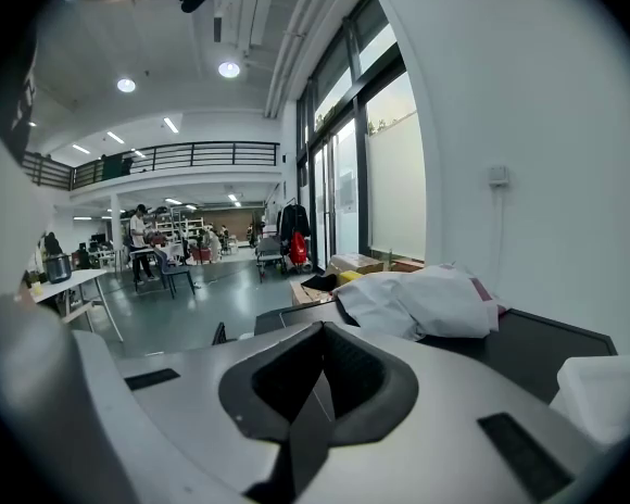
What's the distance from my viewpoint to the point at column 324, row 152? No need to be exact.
I'd say 2.4 metres.

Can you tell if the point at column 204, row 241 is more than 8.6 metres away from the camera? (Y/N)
N.

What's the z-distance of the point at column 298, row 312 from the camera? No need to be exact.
About 0.4 metres.

